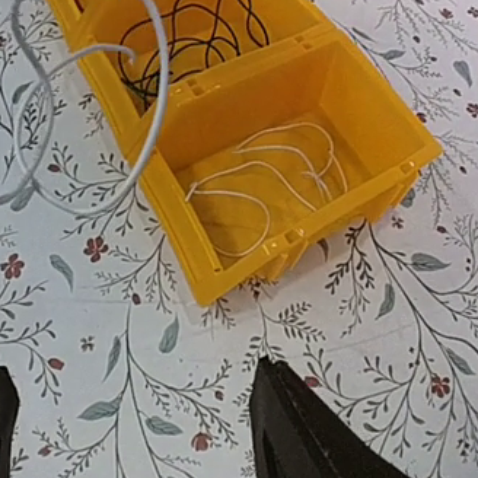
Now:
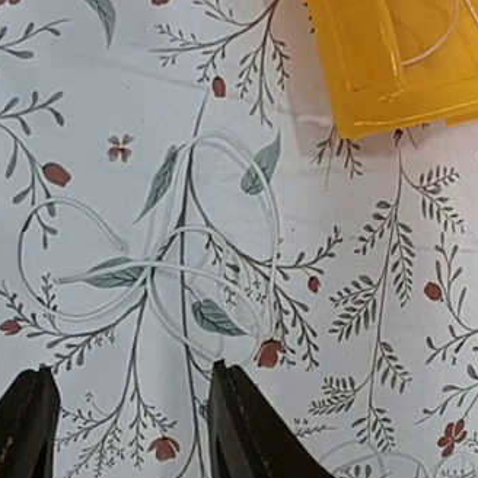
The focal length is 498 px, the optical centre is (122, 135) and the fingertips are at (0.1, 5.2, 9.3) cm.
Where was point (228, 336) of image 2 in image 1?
[171, 436]
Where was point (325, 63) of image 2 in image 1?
[183, 271]
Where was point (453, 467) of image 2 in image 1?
out of view
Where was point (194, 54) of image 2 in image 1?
[119, 284]
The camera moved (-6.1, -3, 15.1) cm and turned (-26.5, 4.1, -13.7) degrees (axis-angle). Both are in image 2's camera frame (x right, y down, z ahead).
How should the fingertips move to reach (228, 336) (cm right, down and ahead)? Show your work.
In image 1: (171, 436)
Lens distortion: too large to triangulate
Depth by eye ~ 17.7 cm
Right of the camera ~ 4.0 cm
Down from the camera ~ 7.7 cm
From the fingertips = (right, down, depth) - fingertips = (4.0, 7.7, 17.7) - (0.1, 5.2, 9.3) = (3.9, 2.5, 8.4) cm
Between the fingers? no
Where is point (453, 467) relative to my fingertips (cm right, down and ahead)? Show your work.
In image 1: out of view, so can't triangulate
Depth by eye ~ 16.8 cm
Right of the camera ~ 16.2 cm
Down from the camera ~ 16.3 cm
From the fingertips = (right, down, depth) - fingertips = (16.2, 16.3, 16.8) - (0.1, 5.2, 9.3) = (16.1, 11.1, 7.5) cm
Between the fingers? no
